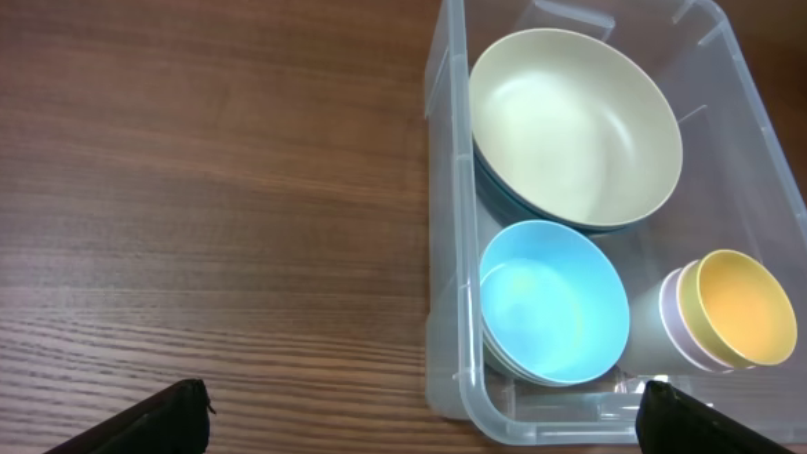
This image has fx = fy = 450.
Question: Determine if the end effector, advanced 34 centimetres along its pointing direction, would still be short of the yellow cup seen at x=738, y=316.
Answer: no

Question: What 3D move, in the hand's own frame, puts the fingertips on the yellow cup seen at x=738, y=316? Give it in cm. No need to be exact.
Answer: 21 right, 10 down and 18 forward

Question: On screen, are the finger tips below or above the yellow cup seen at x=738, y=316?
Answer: below

